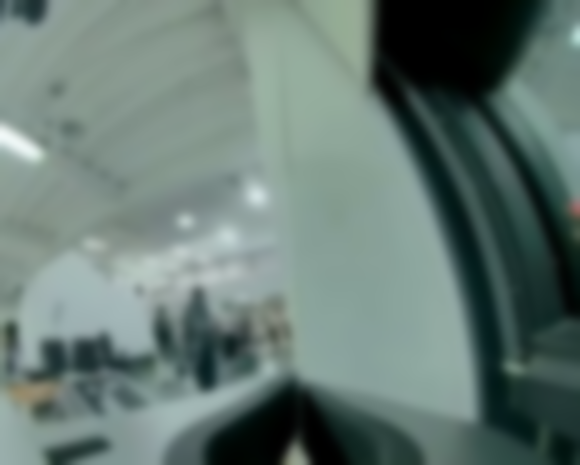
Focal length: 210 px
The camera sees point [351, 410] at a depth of sixty millimetres.
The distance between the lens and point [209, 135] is one thousand seven hundred seventy-nine millimetres.
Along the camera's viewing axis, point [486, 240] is two hundred eight millimetres out.
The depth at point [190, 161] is one thousand eight hundred ninety-five millimetres.
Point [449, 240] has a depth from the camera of two hundred forty-seven millimetres.
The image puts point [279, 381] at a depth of eighty-two millimetres.
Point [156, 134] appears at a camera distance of one thousand six hundred seventeen millimetres.
